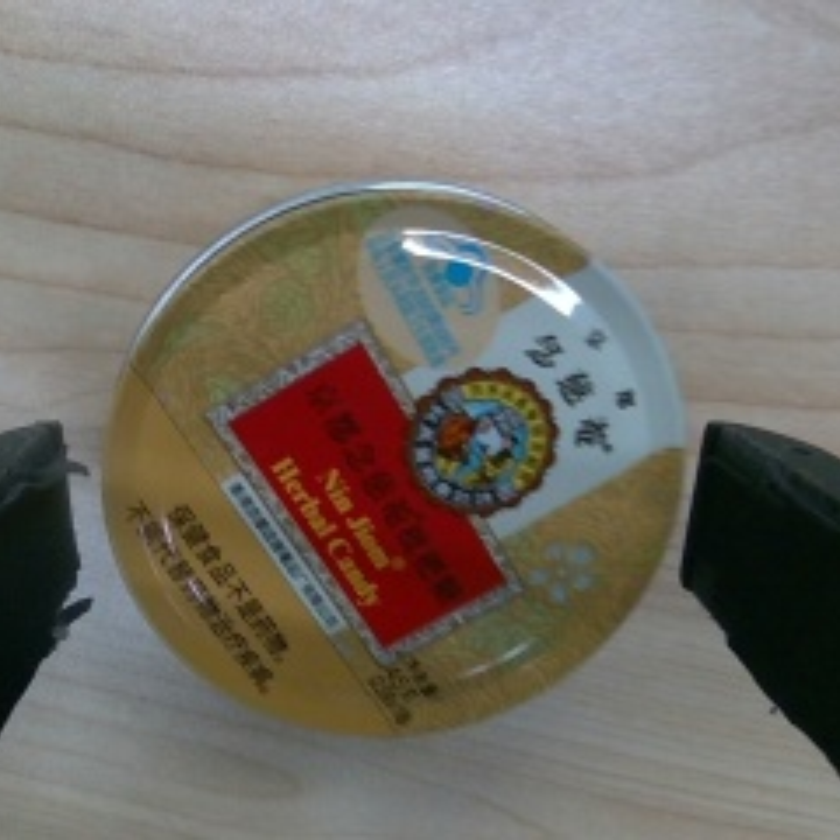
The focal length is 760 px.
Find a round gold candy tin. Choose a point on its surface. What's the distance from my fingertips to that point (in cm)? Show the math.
Where the fingertips would meet: at (377, 463), depth ~ 11.2 cm
Round gold candy tin: at (393, 463), depth ~ 8.9 cm
Forward = object depth - fingertip depth = 8.9 - 11.2 = -2.3 cm
Right of the fingertips ~ 0.0 cm
Down from the fingertips ~ -0.1 cm
Straight-line distance = sqrt(forward**2 + right**2 + down**2) = sqrt((-2.3)**2 + 0.0**2 + (-0.1)**2) = 2.3 cm
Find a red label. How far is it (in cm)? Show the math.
Position in the image: (327, 432)
Edges: (308, 539), (411, 474)
Apparent span = sqrt((411 - 308)**2 + (539 - 474)**2) = 122 px
Real span ~ 1.5 cm
Depth = focal length * real span / apparent span = 760 * 1.5 / 122 = 9.3 cm
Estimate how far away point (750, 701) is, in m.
0.13
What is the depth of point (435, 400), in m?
0.09
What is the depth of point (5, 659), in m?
0.07
